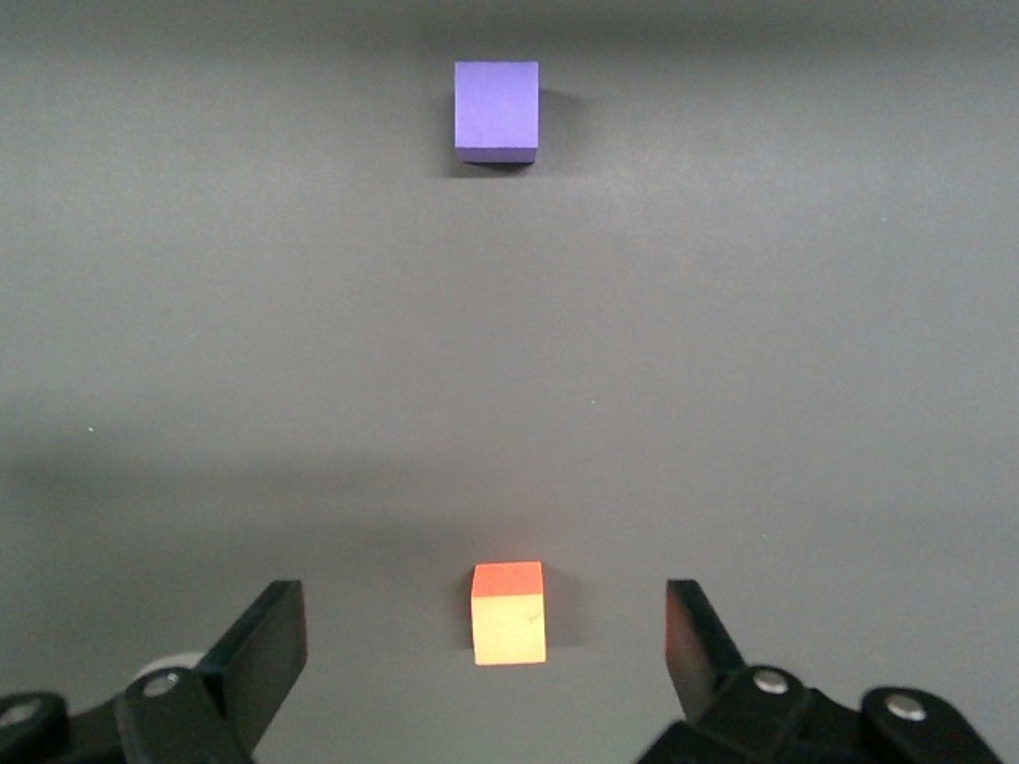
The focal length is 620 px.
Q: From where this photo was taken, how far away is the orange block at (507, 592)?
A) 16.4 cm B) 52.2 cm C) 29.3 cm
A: B
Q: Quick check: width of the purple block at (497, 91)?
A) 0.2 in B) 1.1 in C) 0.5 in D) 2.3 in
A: D
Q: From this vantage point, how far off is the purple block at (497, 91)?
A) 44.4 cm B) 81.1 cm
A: A
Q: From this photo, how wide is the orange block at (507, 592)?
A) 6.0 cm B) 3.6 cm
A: A
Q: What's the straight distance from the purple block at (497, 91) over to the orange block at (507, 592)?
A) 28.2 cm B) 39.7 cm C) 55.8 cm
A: B
